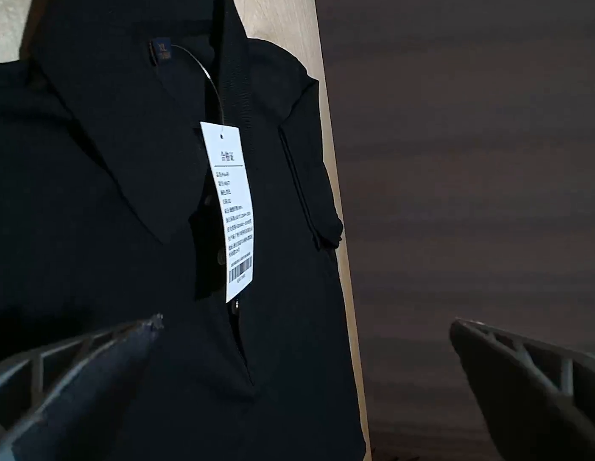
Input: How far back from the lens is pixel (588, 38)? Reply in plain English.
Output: It's roughly 81.6 centimeters from the lens.
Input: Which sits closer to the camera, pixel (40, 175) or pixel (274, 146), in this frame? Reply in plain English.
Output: Pixel (40, 175) is closest.
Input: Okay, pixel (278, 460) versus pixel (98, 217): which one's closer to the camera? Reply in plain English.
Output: Should be pixel (98, 217).
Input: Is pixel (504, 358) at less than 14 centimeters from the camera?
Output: yes
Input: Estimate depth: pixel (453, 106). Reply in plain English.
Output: 98.3 centimeters, roughly.
